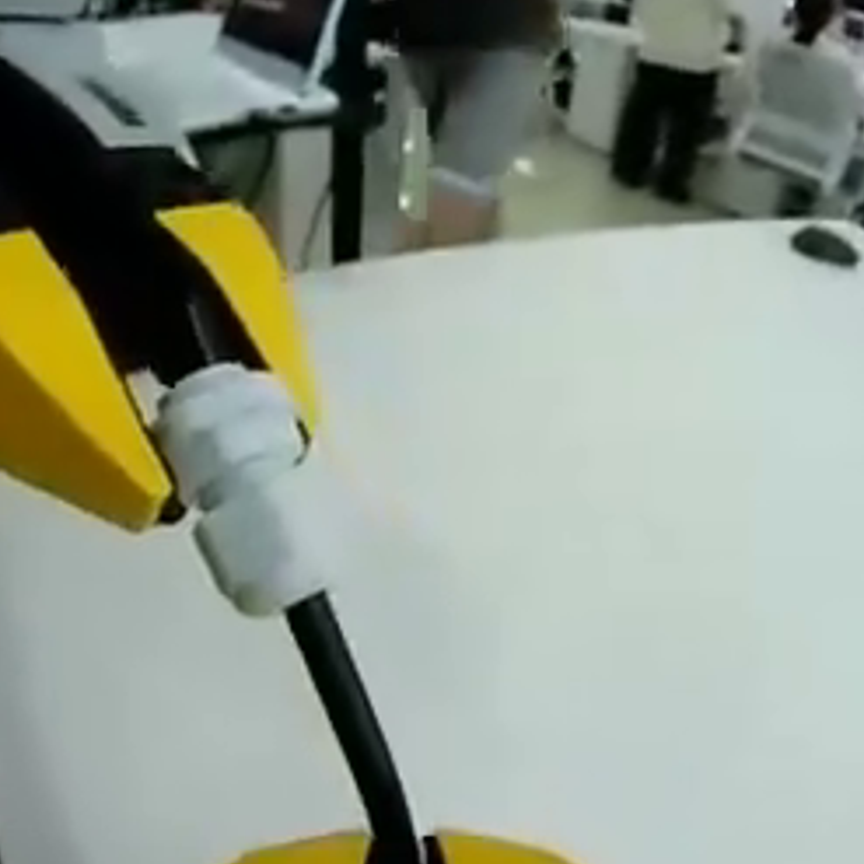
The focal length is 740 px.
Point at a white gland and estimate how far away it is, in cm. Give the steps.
Location: (243, 484)
Edge pixels: (206, 368), (293, 604)
Span in the image = √((293 − 206)² + (604 − 368)²) = 252 px
True span ≈ 3.2 cm
Distance from the camera = focal length × true span ÷ span in the image = 740 × 3.2 ÷ 252 = 9.4 cm
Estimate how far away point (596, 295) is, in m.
0.613
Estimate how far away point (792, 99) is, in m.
2.463
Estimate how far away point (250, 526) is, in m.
0.091
